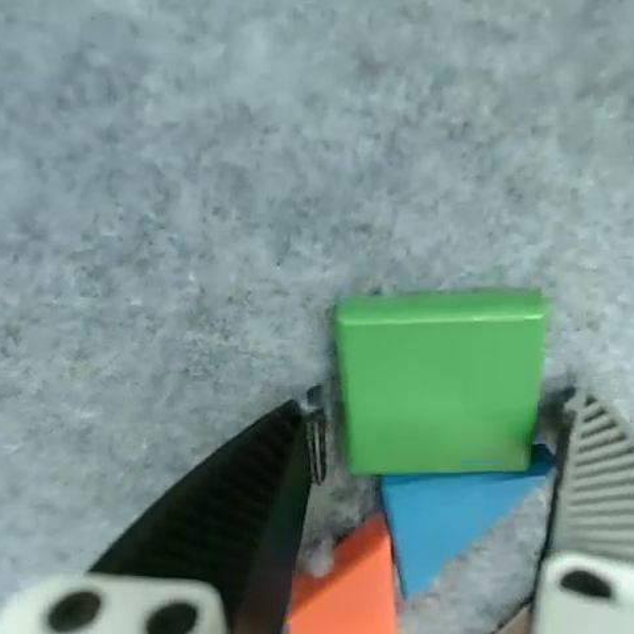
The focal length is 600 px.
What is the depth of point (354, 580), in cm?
12.7
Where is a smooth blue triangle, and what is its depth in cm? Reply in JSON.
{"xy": [436, 514], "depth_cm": 11.9}
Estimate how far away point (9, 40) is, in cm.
8.8
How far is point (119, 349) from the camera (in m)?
0.113
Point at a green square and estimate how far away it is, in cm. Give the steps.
Pixel: (441, 369)
Endpoints: (343, 386), (539, 379)
Size in the image = √((539 - 343)² + (386 - 379)²) = 196 px
Physical size ≈ 3.4 cm
Distance from the camera = focal length × physical size / size in the image = 600 × 3.4 / 196 = 10.4 cm
